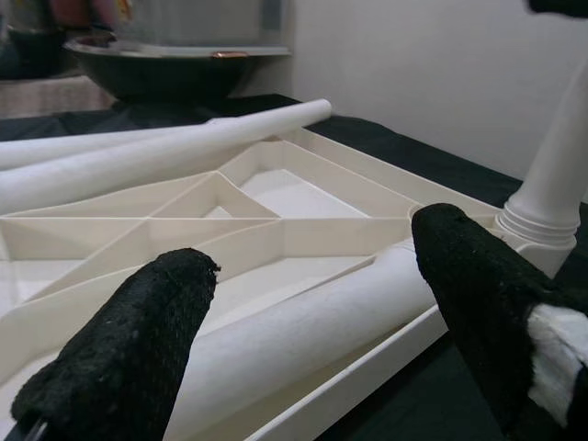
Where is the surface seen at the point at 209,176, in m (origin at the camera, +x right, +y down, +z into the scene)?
(-0.082, -0.042, 0.341)

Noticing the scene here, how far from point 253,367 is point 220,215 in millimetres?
192

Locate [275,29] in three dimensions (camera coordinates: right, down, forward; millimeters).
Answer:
(-52, -390, 753)

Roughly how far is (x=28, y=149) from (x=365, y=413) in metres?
0.330

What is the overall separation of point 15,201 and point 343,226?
0.239 meters

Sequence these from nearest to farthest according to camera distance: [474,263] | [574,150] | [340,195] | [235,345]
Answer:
1. [474,263]
2. [235,345]
3. [574,150]
4. [340,195]

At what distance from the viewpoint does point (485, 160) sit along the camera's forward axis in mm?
535

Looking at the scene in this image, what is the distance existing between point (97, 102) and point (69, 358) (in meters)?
0.963

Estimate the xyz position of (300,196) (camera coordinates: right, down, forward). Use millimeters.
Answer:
(0, -28, 392)

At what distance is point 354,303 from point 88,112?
608 mm

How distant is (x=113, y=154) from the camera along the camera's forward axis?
319 millimetres

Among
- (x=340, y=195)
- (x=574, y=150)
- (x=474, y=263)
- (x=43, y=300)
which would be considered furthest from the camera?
(x=340, y=195)

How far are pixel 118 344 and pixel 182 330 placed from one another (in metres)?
0.019

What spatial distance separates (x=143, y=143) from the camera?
1.112 ft

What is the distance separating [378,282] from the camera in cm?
21.5

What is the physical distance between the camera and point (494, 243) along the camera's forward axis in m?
0.077

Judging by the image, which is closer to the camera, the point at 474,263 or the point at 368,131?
the point at 474,263

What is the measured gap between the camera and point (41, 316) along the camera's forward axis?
19.8 cm

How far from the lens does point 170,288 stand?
79mm

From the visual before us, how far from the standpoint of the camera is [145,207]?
0.312m

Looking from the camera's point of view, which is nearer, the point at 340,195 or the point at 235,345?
the point at 235,345

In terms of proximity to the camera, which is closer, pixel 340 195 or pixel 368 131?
pixel 340 195

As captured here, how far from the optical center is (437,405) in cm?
19.0
